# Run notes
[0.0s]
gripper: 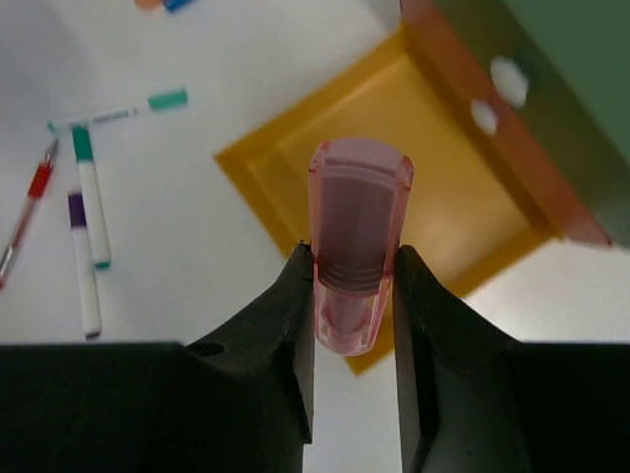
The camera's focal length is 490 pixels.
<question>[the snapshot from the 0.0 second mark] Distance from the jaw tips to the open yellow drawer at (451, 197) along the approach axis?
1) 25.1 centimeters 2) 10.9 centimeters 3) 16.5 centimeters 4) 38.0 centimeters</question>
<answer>3</answer>
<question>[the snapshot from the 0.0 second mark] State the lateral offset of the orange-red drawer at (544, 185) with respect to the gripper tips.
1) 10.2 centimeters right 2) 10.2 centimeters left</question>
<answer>1</answer>
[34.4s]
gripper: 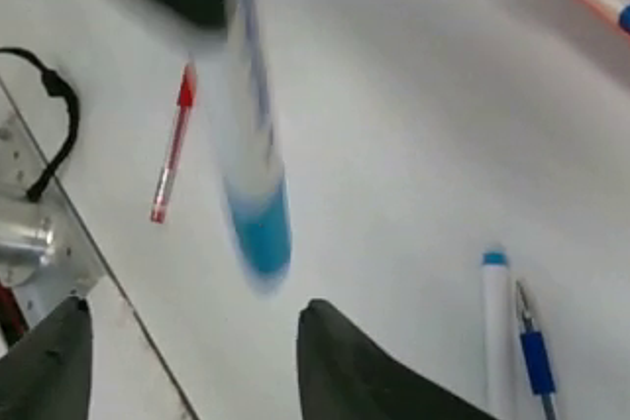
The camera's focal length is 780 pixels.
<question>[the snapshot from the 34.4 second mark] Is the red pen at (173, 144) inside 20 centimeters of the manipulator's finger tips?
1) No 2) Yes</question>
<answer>1</answer>
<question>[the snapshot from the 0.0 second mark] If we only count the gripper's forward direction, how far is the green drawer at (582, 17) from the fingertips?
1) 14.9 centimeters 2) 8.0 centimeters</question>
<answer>2</answer>
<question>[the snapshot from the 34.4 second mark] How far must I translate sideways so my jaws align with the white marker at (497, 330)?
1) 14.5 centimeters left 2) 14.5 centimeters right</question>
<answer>2</answer>
